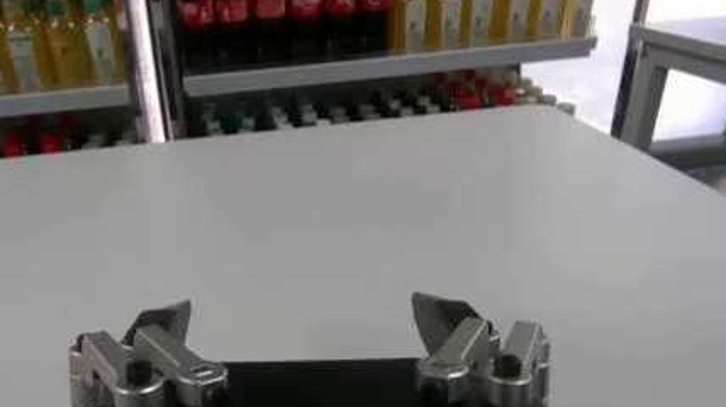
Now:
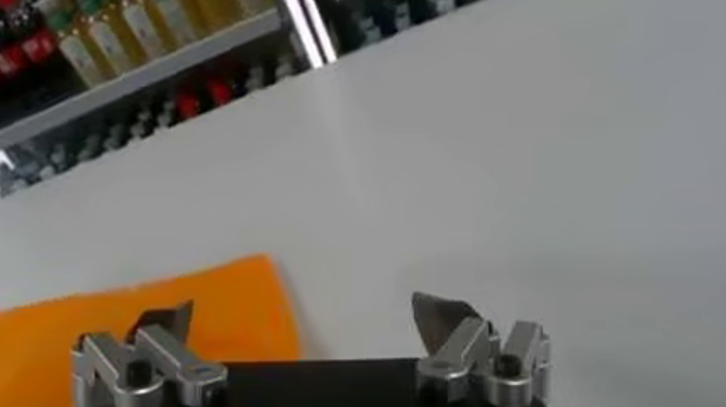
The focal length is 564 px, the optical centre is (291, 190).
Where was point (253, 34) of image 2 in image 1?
[101, 103]
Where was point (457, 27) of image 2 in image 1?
[273, 145]
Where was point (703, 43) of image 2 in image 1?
[447, 207]
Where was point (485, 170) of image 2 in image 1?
[255, 268]
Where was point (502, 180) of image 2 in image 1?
[266, 280]
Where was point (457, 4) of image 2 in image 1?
[296, 126]
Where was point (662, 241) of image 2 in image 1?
[371, 354]
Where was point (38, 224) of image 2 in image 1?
out of view
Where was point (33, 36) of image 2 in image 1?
out of view
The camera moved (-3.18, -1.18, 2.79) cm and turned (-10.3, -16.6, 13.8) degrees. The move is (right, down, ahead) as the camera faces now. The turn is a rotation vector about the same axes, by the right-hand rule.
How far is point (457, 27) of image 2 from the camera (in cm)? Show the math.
Match in image 1: (273, 145)
Lens distortion: small
With the camera's turn undone = (273, 145) rotated by (10.3, 16.6, -13.8) degrees = (417, 23)
Shift in x = 417 - 457 = -40 px
Pixels from centre = 417 - 291 = 126 px
Depth = (focal length · move right - pixels from centre · move ahead) / shift = (564 · (-3.18) - 126 · 2.79) / (-40) = (-1793.52 - 351.54) / (-40) = -2145.06 / (-40) = 53.6 cm
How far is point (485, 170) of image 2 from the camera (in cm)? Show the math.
Match in image 1: (255, 268)
Lens distortion: small
With the camera's turn undone = (255, 268) rotated by (10.3, 16.6, -13.8) degrees = (427, 153)
Shift in x = 427 - 485 = -58 px
Pixels from centre = 427 - 291 = 136 px
Depth = (focal length · move right - pixels from centre · move ahead) / shift = (564 · (-3.18) - 136 · 2.79) / (-58) = (-1793.52 - 379.44) / (-58) = -2172.96 / (-58) = 37.5 cm
